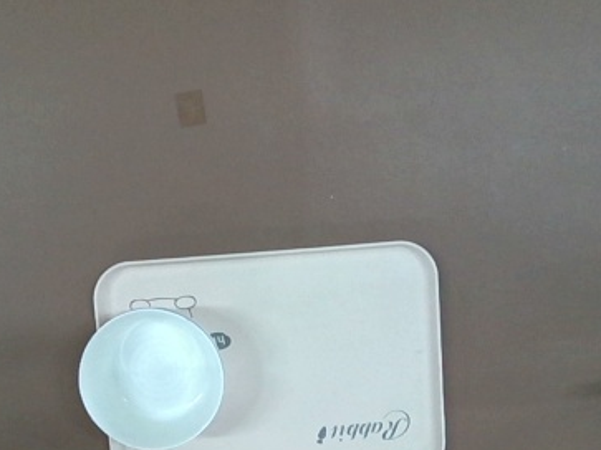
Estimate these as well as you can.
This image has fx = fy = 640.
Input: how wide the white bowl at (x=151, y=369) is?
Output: About 0.118 meters
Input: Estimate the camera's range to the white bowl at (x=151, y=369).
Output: About 0.568 meters
